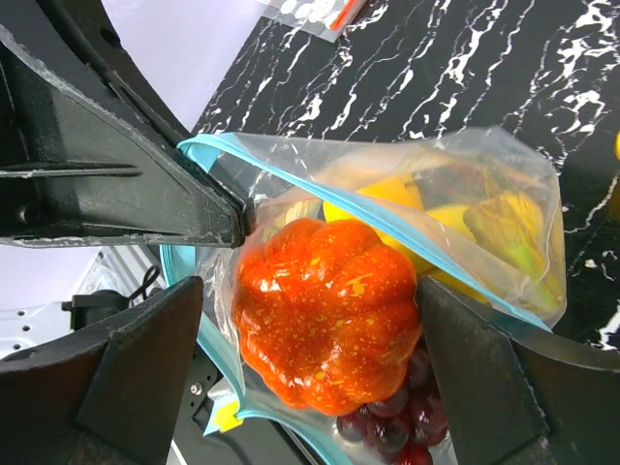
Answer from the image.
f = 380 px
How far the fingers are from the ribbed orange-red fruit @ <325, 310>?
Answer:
0.025 meters
